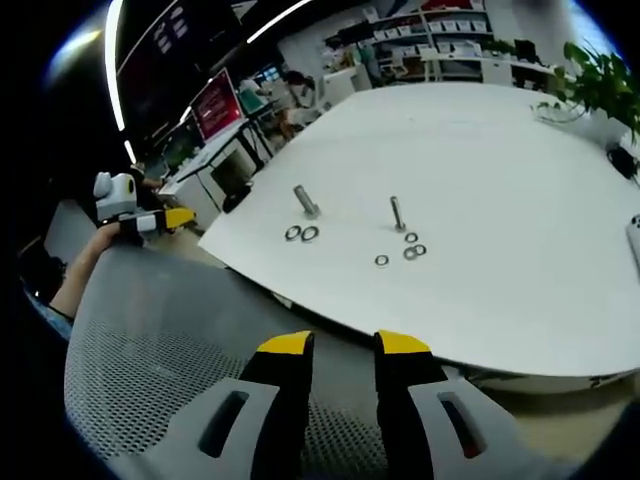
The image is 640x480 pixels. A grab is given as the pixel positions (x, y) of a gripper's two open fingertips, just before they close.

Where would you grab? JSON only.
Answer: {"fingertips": [[378, 218], [417, 209]]}

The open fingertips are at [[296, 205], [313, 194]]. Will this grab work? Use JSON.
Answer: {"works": true}

